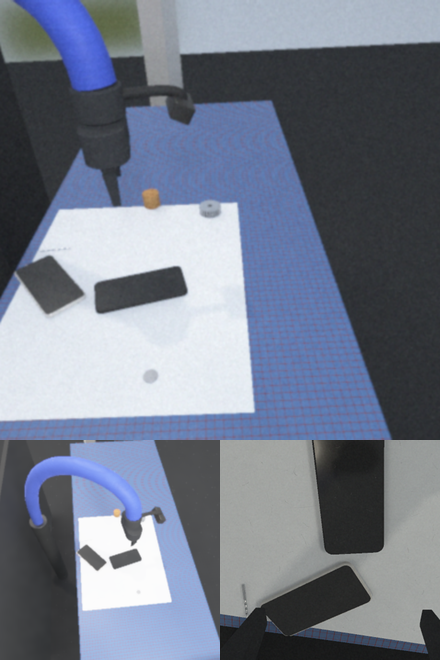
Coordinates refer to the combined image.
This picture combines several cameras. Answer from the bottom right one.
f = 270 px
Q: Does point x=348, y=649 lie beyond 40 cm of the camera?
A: Yes.
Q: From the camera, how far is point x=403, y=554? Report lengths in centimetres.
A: 33.5
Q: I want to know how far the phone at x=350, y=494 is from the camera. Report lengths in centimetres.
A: 29.5
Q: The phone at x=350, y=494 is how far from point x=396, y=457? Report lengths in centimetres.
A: 6.2
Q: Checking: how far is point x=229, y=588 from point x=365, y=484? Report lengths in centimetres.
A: 23.3
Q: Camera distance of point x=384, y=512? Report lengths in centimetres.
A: 31.0
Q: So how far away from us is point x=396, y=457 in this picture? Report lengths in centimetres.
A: 28.0
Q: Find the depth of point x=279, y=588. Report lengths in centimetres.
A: 37.3
